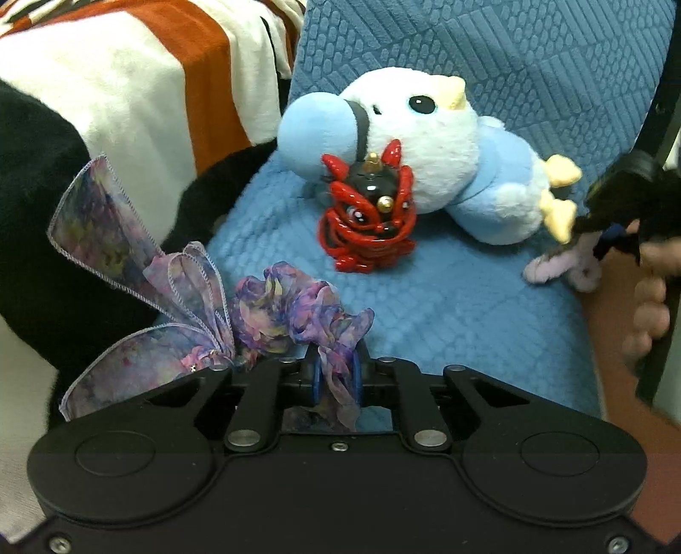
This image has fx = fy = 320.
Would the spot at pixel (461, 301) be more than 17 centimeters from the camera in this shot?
yes

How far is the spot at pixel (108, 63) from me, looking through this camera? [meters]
0.127 meters from the camera.

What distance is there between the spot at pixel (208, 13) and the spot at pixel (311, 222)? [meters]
About 0.241 meters apart.

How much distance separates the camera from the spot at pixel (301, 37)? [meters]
Looks like 0.247 meters.

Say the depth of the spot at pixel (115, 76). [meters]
Somewhere near 0.132 meters.

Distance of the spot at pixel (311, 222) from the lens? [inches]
11.0 inches or so.

